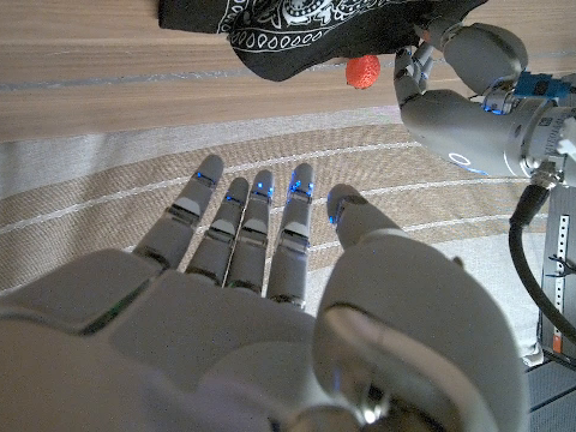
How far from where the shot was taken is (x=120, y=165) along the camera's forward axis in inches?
22.26

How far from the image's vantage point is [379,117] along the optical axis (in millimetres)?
721

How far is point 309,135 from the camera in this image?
66.9cm

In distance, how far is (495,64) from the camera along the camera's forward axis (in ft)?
0.74

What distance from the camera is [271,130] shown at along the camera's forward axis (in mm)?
643

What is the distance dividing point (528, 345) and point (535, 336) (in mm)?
42

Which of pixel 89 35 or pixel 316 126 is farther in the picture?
pixel 316 126

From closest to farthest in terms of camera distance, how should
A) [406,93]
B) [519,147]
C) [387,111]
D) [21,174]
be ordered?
[519,147] < [406,93] < [21,174] < [387,111]

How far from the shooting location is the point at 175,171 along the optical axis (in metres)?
0.59

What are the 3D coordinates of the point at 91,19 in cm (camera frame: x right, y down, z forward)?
(-15.6, -14.3, 20.9)

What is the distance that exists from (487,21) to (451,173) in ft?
1.77

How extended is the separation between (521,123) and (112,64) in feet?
1.24

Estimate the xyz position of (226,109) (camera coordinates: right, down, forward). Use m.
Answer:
(-0.121, -0.189, 0.516)

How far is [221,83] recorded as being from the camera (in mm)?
385

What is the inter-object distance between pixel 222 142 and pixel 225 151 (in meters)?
0.02

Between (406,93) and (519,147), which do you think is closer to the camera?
(519,147)

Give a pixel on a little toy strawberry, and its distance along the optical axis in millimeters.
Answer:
[361,72], 355 millimeters

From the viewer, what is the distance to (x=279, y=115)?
0.63m

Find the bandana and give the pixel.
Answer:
(297,29)
